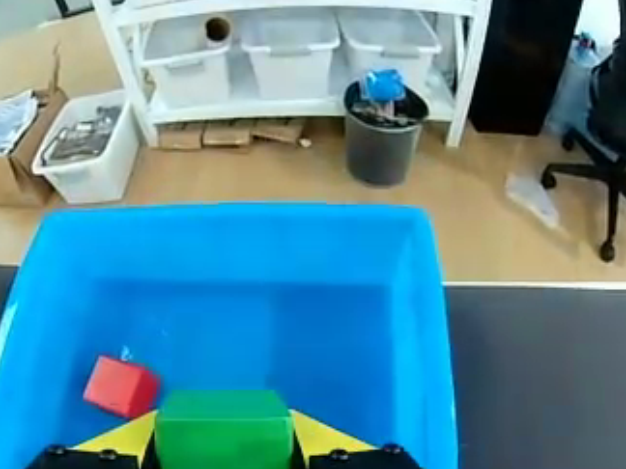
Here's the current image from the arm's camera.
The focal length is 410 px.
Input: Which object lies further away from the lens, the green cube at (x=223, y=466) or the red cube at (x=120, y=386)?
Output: red cube
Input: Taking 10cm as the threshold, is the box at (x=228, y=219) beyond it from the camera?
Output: yes
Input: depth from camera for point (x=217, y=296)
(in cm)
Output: 24.9
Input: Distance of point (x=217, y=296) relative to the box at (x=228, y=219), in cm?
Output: 6.5
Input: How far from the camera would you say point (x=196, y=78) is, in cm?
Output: 120.9
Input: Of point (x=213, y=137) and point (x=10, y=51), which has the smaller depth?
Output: point (x=213, y=137)
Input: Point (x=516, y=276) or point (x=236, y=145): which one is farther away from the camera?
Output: point (x=236, y=145)
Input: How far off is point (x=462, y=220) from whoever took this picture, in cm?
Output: 121.6
